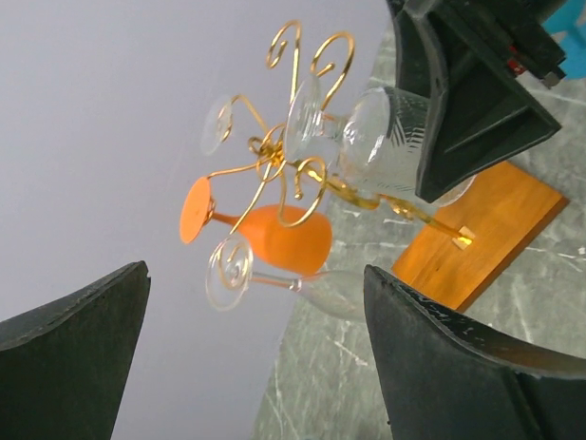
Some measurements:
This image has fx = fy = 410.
1. Give the 3D distance separating point (x=299, y=238) and point (x=343, y=55). Round it. Don't use digits.
eighteen inches
2. Quick one: depth of point (x=38, y=216)? Round it. Don't use digits.
twenty-three inches
3. Report the depth value at point (x=530, y=233). Round it. Don't use digits.
nineteen inches
4. Could you work out the distance between point (x=38, y=216) and point (x=326, y=240)? Round it. Don't use digits.
sixteen inches
5. Where along the depth axis is point (x=172, y=266), counting from the camera? Round it. Don't use digits.
twenty-seven inches
6. Does point (x=299, y=238) fall at a range of less than 50 inches from the camera?
yes
